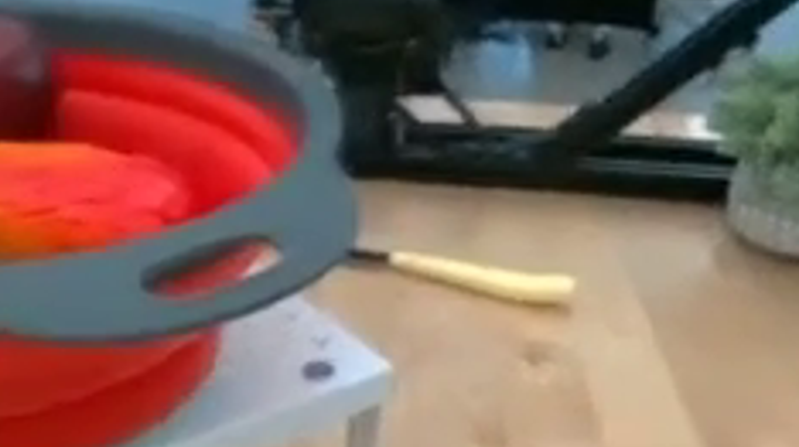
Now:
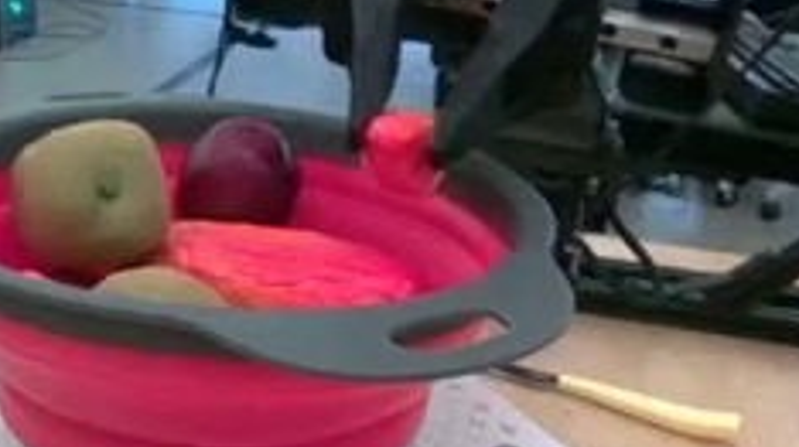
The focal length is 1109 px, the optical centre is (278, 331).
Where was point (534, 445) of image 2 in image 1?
[347, 358]
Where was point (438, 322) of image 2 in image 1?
[201, 256]
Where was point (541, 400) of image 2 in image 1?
[373, 283]
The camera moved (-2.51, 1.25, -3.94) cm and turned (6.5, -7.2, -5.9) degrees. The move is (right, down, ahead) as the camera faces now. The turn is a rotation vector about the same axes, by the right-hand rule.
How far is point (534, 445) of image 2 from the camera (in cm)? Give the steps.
Match in image 1: (347, 358)
Lens distortion: small
Without the rotation = (347, 358) rotated by (-6.5, 7.2, 5.9) degrees = (480, 501)
Disparity in y = 501 - 445 = 56 px
Pixels from centre = 501 - 331 = 170 px
Depth = (focal length · move down - pixels from centre · move ahead) / disparity = (1109 · 1.25 - 170 · (-3.94)) / 56 = (1386.25 - (-669.8)) / 56 = 2056.05 / 56 = 36.7 cm
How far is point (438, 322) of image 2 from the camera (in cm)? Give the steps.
Match in image 1: (201, 256)
Lens distortion: small
Without the rotation = (201, 256) rotated by (-6.5, 7.2, 5.9) degrees = (342, 382)
Disparity in x = 342 - 438 = -96 px
Pixels from centre = 342 - 278 = 64 px
Depth = (focal length · move right - pixels from centre · move ahead) / disparity = (1109 · (-2.51) - 64 · (-3.94)) / (-96) = (-2783.59 - (-252.16)) / (-96) = -2531.43 / (-96) = 26.4 cm
